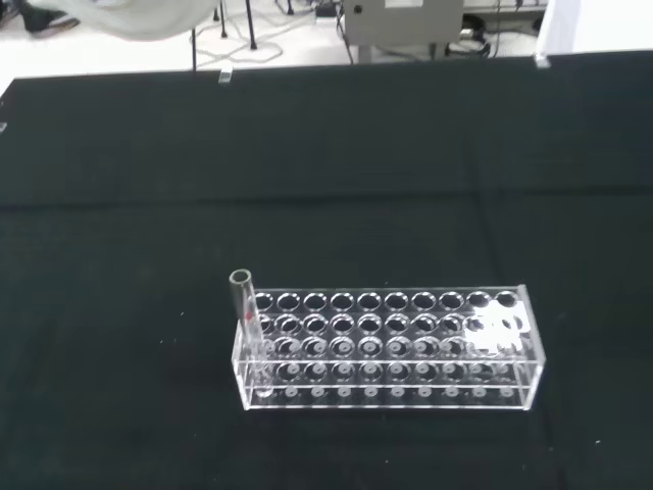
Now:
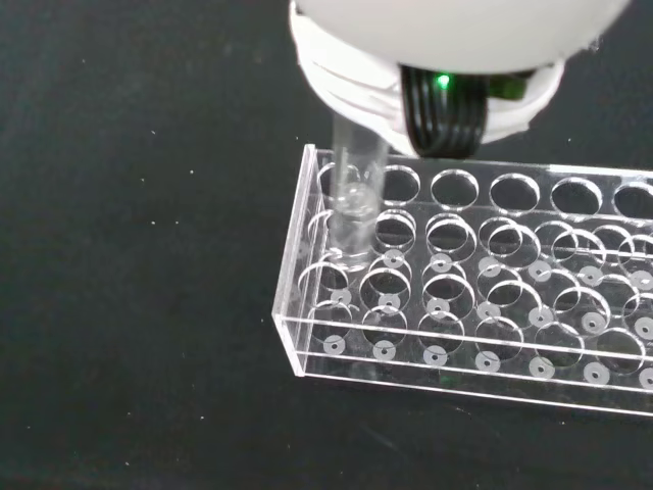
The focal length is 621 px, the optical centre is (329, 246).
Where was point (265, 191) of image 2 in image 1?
[223, 319]
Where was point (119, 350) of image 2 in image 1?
[146, 407]
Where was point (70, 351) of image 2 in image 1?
[118, 410]
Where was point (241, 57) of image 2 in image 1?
[206, 250]
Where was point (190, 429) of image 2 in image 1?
[188, 441]
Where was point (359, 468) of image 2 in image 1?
[279, 449]
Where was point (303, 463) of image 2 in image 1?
[250, 451]
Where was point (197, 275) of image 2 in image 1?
[187, 365]
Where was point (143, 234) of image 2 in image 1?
[155, 347]
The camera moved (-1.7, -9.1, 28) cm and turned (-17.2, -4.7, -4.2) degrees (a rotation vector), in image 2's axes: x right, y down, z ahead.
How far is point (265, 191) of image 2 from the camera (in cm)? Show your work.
Same point in image 1: (223, 319)
Lens distortion: small
With the camera's turn undone = (223, 319) rotated by (17.2, 4.7, 4.2) degrees = (276, 125)
Disparity in y = 125 − 191 = -66 px
Pixels from centre = 125 − 246 = -121 px
Depth = (focal length × move down − pixels from centre × move ahead) / disparity = (621 × (-9.1) − (-121) × 28) / (-66) = (-5651.1 − (-3388)) / (-66) = -2263.1 / (-66) = 34.3 cm
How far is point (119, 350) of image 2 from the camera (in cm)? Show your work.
Same point in image 1: (146, 407)
Lens distortion: small
With the camera's turn undone = (146, 407) rotated by (17.2, 4.7, 4.2) degrees = (201, 205)
Disparity in y = 205 − 350 = -145 px
Pixels from centre = 205 − 246 = -41 px
Depth = (focal length × move down − pixels from centre × move ahead) / disparity = (621 × (-9.1) − (-41) × 28) / (-145) = (-5651.1 − (-1148)) / (-145) = -4503.1 / (-145) = 31.1 cm
